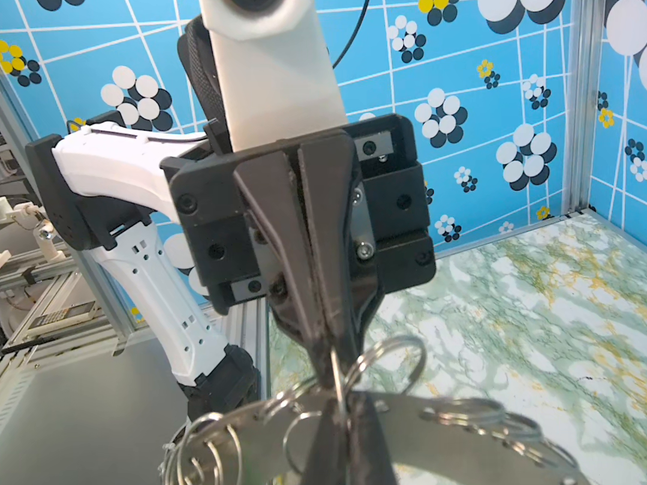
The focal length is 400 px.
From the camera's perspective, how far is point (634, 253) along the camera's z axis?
28.36 inches

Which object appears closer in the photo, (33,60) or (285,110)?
(285,110)

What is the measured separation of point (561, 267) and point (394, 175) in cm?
70.4

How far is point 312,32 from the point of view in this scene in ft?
0.48

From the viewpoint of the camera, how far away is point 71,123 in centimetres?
69.7

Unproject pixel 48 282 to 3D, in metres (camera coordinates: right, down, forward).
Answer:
(-0.749, 0.094, 1.165)

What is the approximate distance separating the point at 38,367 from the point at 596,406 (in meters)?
0.99

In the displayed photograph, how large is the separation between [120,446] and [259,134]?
66.8cm

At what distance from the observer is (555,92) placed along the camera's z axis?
778 millimetres

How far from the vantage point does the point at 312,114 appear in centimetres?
16.9

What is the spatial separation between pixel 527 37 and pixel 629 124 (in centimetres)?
24.4

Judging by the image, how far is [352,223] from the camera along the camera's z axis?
5.85 inches

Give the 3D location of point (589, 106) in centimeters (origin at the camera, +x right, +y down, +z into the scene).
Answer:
(54.4, -26.1, 77.1)

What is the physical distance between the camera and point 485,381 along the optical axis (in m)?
0.61

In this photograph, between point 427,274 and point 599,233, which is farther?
point 599,233

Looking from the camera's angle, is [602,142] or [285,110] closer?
[285,110]

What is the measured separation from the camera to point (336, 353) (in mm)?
102

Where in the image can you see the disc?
(481, 447)
